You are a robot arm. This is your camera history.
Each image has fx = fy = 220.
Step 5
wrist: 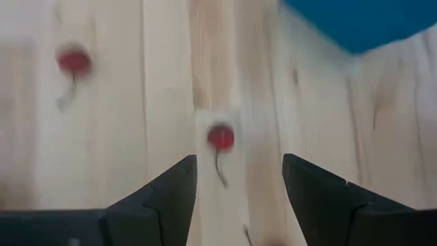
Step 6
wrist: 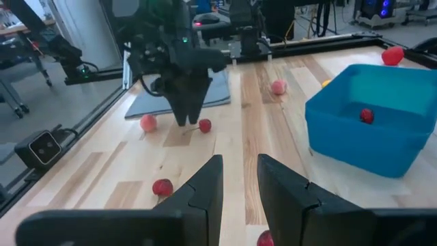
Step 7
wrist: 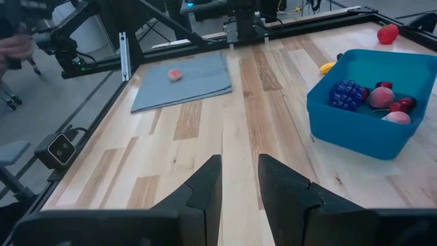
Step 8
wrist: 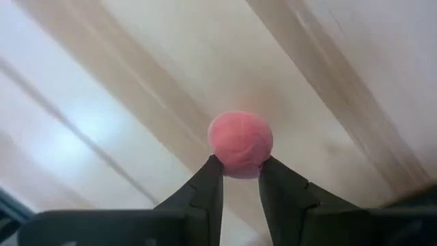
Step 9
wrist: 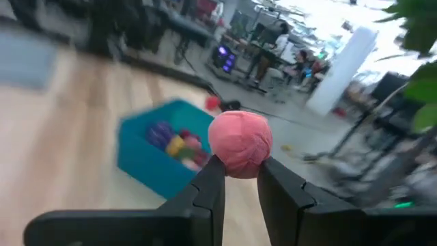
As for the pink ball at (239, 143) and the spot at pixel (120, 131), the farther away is the spot at pixel (120, 131).
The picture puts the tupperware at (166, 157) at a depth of 268 millimeters.
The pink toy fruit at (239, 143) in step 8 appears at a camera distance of 95 millimeters.
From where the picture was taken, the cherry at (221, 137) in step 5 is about 189 millimeters away.
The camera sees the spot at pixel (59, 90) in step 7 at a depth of 2790 millimeters.
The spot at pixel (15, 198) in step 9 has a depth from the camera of 215 millimeters.
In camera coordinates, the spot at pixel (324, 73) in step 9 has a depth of 4484 millimeters.
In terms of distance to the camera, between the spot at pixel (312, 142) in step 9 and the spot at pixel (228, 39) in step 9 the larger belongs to the spot at pixel (228, 39) in step 9.
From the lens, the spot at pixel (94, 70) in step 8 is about 127 millimeters away.
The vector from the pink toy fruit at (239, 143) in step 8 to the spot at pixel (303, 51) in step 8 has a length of 56 millimeters.
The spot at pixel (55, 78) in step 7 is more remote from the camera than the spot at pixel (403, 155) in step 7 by 2881 millimeters.
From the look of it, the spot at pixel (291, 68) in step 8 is 111 millimeters from the camera.
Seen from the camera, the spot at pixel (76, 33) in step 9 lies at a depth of 613 millimeters.
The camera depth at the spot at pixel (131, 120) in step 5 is 198 millimeters.
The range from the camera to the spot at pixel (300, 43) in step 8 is 106 millimeters.
